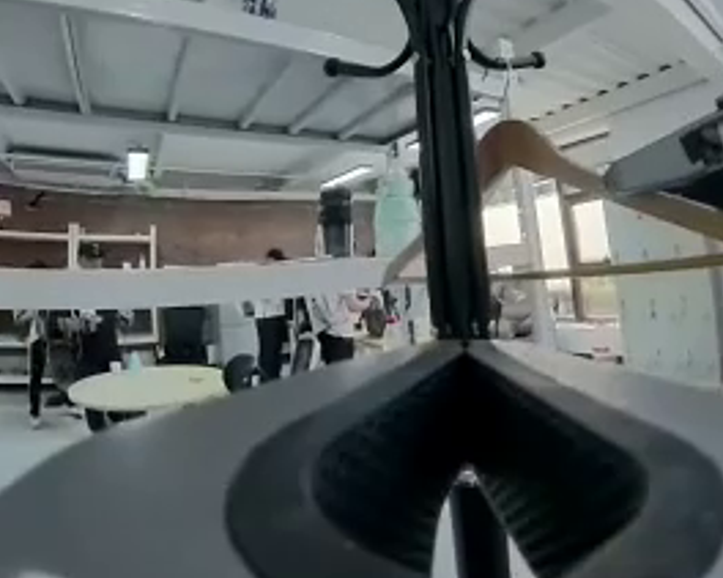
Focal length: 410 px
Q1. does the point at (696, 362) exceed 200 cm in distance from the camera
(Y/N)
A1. Y

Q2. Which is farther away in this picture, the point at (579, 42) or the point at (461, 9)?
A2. point at (579, 42)

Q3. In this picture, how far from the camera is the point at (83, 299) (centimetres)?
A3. 51

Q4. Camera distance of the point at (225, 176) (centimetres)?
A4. 438

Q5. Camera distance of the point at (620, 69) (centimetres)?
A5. 274

